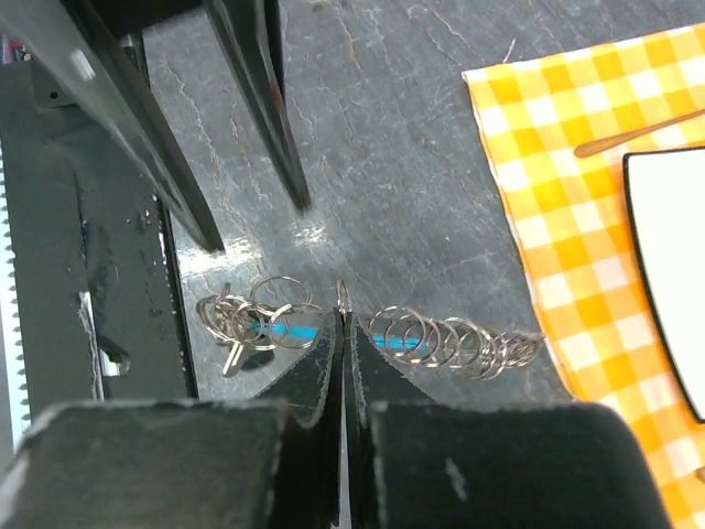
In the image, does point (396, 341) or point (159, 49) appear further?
point (159, 49)

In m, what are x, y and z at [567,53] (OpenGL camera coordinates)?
(0.198, 0.193, -0.387)

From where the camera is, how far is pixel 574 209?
35.9cm

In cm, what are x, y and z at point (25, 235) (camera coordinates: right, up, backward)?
(-25.6, 2.4, -33.5)

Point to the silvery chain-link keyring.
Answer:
(441,336)

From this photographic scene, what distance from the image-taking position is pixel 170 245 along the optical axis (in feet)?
1.13

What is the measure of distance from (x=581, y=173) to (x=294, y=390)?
1.203 feet

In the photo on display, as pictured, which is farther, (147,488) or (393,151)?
(393,151)

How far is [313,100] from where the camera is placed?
0.37 meters

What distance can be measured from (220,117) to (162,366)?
20.9cm

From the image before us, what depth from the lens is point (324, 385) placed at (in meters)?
0.09

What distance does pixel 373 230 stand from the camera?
35.4cm

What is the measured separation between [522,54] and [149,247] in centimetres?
36.9

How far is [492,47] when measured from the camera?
392 mm

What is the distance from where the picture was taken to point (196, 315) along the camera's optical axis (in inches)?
13.15

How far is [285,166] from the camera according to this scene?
11.3cm

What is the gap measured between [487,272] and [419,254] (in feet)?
0.19

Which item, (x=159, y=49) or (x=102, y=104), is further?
(x=159, y=49)
